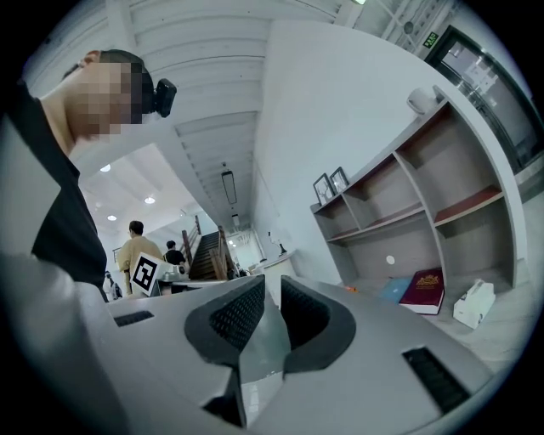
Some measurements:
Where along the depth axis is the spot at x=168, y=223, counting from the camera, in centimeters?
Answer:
About 382.0 centimeters
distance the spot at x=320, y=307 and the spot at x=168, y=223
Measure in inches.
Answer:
About 207.0 inches
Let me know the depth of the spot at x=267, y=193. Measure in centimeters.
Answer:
About 218.5 centimeters
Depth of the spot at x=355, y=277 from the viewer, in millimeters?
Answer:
About 755 millimeters
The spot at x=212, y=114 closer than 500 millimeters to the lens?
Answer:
No
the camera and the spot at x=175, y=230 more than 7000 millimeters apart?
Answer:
No
